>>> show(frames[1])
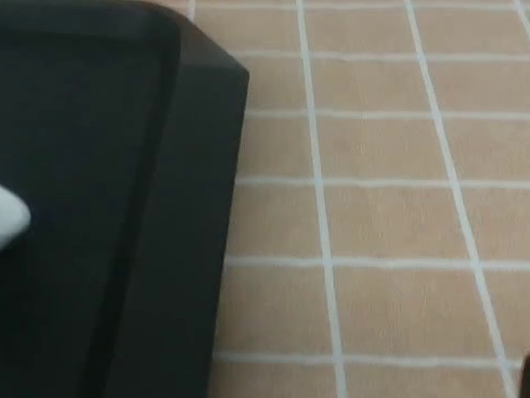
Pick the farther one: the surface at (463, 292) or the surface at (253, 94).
the surface at (253, 94)
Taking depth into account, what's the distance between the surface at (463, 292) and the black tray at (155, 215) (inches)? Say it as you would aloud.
four inches
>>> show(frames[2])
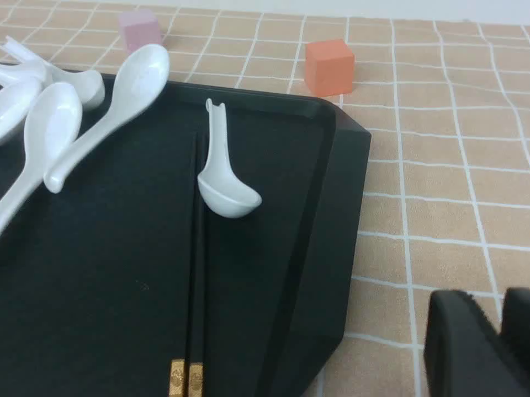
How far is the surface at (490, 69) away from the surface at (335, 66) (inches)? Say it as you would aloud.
six inches
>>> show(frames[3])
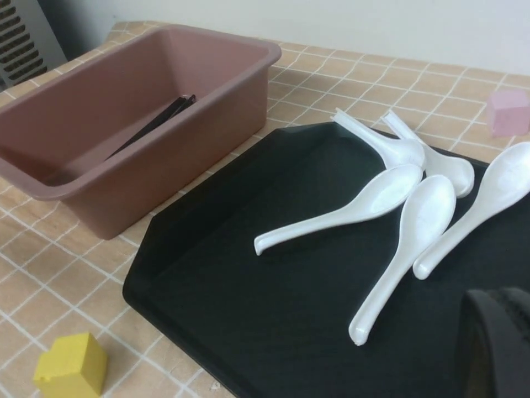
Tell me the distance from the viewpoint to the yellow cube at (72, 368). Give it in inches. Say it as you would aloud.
thirteen inches
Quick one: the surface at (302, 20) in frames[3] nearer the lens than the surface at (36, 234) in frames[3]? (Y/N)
N
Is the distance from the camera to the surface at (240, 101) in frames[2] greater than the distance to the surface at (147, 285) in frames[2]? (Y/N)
Y
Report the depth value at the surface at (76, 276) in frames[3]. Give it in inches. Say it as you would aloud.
seventeen inches
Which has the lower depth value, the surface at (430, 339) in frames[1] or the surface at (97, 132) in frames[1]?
the surface at (430, 339) in frames[1]
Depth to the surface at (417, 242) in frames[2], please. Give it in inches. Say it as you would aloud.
eleven inches
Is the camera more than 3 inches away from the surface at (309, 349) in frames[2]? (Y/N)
Y
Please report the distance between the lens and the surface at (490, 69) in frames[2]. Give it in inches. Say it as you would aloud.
seventeen inches
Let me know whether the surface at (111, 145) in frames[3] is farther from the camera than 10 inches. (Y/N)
Y
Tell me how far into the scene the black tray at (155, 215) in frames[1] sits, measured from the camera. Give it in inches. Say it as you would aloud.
eleven inches
